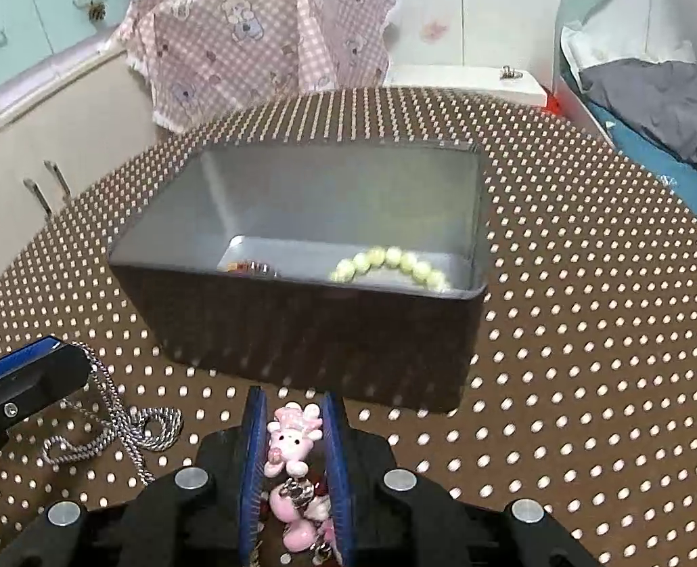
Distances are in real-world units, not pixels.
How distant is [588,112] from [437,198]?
1239 millimetres

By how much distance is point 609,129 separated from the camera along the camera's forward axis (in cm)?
95.4

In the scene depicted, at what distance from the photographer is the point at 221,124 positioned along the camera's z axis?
39.8cm

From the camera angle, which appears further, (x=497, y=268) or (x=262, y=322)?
(x=497, y=268)

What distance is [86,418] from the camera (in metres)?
0.17

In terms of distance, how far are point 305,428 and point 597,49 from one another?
1.64 metres

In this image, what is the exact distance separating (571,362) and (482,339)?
0.04 metres

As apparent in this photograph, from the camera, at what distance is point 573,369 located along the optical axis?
0.17 m

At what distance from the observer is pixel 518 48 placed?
52.66 inches

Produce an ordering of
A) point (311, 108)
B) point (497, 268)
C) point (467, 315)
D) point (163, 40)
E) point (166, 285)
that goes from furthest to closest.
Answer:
point (163, 40) → point (311, 108) → point (497, 268) → point (166, 285) → point (467, 315)

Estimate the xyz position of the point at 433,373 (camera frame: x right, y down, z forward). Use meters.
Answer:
(0.030, 0.031, 0.141)

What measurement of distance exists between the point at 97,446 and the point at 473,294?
17.0cm

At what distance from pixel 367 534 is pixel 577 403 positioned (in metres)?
0.13

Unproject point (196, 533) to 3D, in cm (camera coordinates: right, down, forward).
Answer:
(-2.6, 4.5, 6.2)

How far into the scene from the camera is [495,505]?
12.9cm

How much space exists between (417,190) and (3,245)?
30.20 inches

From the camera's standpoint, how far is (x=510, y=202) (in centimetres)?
25.4

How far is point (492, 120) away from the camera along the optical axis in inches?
13.37

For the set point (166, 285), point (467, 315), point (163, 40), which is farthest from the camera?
point (163, 40)

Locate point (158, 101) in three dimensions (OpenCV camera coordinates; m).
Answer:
(-0.482, -0.485, 0.944)

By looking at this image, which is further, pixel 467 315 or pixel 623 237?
pixel 623 237

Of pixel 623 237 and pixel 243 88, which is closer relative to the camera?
pixel 623 237

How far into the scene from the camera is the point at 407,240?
0.22 m
